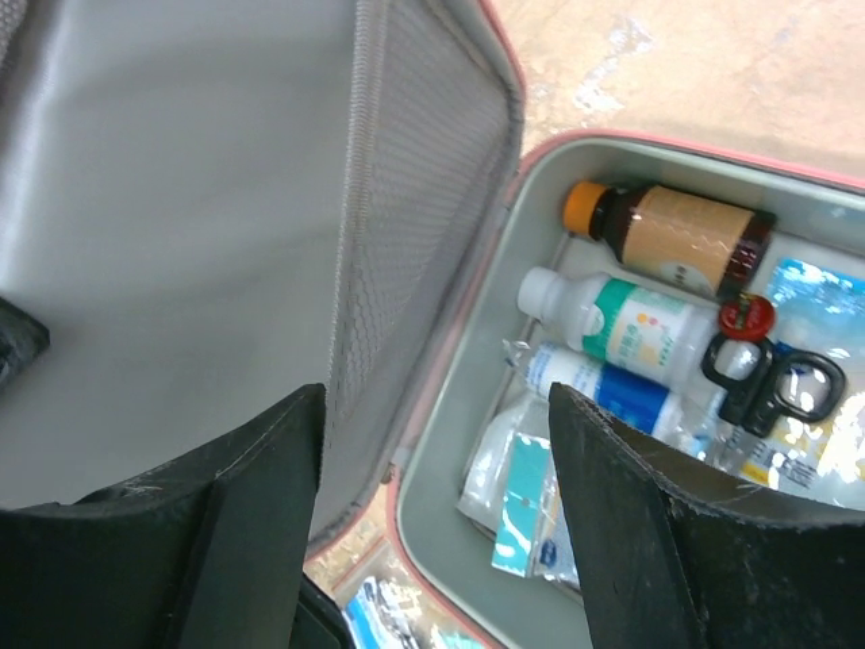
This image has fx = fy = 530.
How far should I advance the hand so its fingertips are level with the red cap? Projected onto the approach axis, the distance from the fingertips to the red cap comes to 3.6 in.
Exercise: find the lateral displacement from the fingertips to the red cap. Centering the tool tip on the red cap calls for a sideways translation of 6.0 in to the right.
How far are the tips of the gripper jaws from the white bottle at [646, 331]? From the end effector fingertips to the white bottle at [646, 331] it is 6.0 in.
